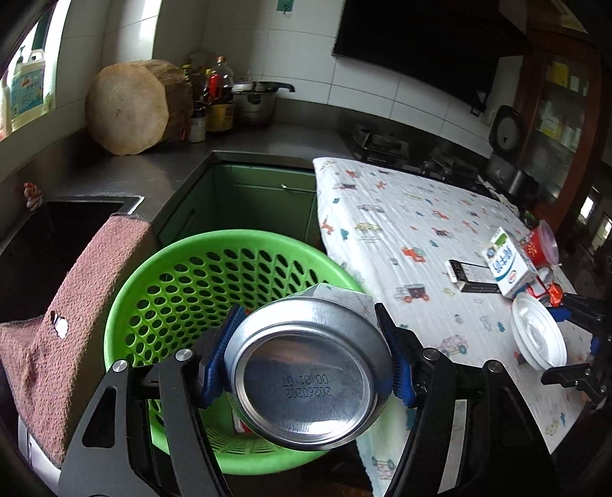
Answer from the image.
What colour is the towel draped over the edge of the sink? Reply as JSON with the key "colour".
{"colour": "pink"}
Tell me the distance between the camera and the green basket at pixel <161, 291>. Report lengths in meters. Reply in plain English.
0.238 metres, roughly.
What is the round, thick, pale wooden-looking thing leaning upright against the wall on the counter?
A wooden chopping block
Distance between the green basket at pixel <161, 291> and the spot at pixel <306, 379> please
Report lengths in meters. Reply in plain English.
I'd say 0.235 metres.
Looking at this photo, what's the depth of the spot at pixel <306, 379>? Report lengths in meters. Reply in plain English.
It's 0.081 metres away.
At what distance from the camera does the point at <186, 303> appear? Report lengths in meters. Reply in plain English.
Looks like 0.287 metres.
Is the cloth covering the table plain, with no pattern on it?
No, the cloth has a printed pattern.
